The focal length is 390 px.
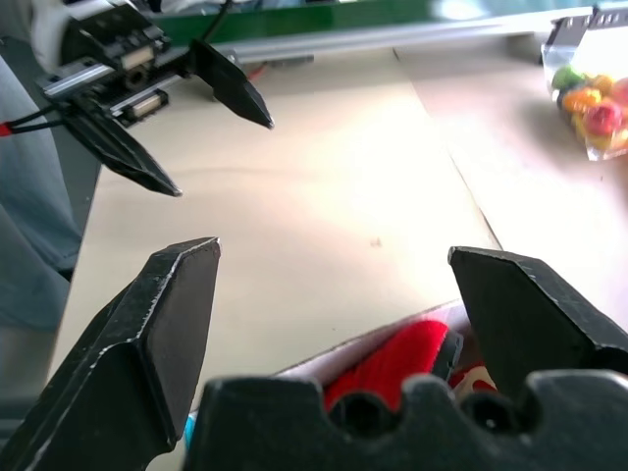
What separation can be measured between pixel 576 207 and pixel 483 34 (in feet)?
0.790

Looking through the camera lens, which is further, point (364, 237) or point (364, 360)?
point (364, 237)

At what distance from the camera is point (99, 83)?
0.221m

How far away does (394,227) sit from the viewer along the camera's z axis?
1.207ft

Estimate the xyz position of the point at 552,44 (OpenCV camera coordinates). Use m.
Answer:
(0.311, -0.241, 0.494)

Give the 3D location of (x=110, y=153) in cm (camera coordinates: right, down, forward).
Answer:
(-10.1, -4.0, 19.5)

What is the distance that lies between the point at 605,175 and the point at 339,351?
369mm

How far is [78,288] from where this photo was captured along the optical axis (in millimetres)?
327

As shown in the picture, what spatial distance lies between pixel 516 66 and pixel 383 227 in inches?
14.01

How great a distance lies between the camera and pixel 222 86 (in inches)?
10.45

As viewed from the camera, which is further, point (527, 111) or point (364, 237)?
point (527, 111)

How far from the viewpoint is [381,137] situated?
45.0cm

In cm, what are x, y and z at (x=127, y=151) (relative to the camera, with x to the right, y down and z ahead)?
(-9.2, -4.1, 19.5)

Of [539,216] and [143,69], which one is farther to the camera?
[539,216]

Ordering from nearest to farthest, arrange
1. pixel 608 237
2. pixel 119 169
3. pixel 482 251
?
pixel 482 251 → pixel 119 169 → pixel 608 237

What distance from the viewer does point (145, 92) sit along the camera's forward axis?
0.807 feet

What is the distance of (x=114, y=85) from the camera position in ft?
0.760

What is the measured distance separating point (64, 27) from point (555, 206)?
1.391 feet

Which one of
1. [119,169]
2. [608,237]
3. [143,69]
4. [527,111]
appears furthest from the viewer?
[527,111]

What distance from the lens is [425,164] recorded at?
0.421 metres

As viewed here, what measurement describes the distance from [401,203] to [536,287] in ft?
1.058

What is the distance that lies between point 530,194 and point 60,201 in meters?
0.849

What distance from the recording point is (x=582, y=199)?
0.382 metres
